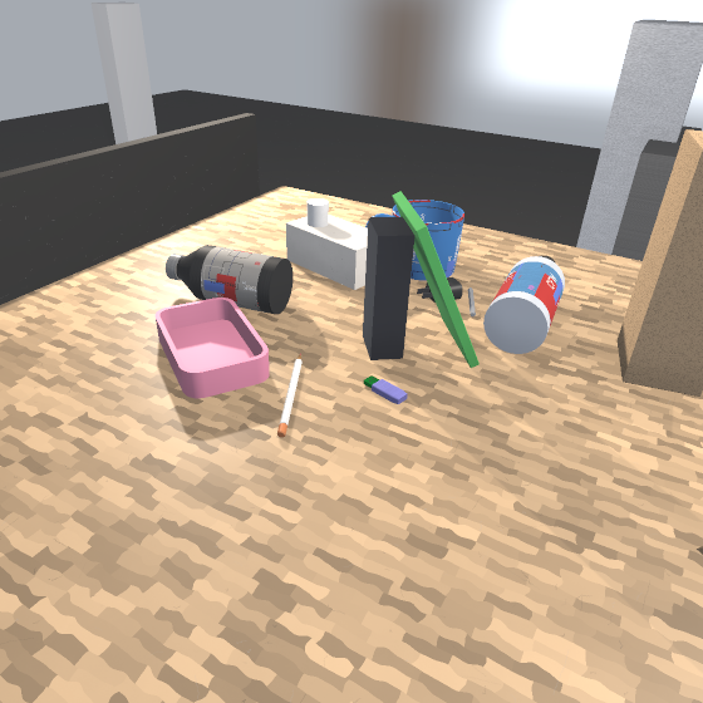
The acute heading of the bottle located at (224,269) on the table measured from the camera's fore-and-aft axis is 72°.
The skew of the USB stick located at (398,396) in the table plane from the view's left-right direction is 43°.
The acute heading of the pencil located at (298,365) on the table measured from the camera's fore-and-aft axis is 2°.
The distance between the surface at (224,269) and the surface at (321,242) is 15cm.
